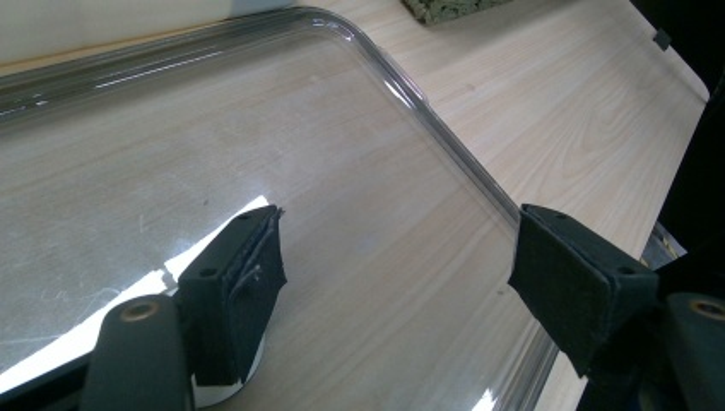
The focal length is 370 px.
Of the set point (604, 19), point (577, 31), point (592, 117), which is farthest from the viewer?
point (604, 19)

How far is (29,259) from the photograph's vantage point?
101 millimetres

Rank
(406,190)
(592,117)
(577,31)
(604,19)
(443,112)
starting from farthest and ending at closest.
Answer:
1. (604,19)
2. (577,31)
3. (592,117)
4. (443,112)
5. (406,190)

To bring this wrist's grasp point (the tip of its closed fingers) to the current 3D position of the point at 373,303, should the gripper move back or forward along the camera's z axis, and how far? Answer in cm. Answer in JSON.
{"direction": "forward", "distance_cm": 2.8}

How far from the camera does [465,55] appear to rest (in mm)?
242

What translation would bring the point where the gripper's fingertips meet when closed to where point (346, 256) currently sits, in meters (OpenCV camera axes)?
(-0.017, 0.013, 0.031)

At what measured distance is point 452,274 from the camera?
0.529 ft

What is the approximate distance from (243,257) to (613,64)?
403 millimetres

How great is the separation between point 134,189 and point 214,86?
0.176 feet

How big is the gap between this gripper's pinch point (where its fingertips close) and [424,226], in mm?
57

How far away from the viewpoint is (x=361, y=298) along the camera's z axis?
0.456 ft

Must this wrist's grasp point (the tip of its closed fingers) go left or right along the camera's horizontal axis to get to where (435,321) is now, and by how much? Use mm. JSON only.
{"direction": "right", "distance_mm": 19}

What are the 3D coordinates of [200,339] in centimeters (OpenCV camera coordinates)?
(-2.8, 2.4, 6.5)

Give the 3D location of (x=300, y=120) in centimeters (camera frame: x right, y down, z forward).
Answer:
(-2.7, -3.6, 16.1)

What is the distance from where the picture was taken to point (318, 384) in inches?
4.72

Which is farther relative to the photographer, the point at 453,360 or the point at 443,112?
the point at 443,112

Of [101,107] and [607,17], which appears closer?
[101,107]

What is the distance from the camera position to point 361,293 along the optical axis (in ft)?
0.459

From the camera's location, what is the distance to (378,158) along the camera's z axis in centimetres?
17.1

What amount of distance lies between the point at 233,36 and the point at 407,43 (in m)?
0.104

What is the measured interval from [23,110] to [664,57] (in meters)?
0.564

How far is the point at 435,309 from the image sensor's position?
0.494ft

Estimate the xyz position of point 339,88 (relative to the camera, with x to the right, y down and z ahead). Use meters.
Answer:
(-0.011, -0.056, 0.179)

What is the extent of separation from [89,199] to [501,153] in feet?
0.644

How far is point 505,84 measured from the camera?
0.248m

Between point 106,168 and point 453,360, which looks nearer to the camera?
point 106,168

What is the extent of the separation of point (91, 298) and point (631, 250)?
0.278 metres
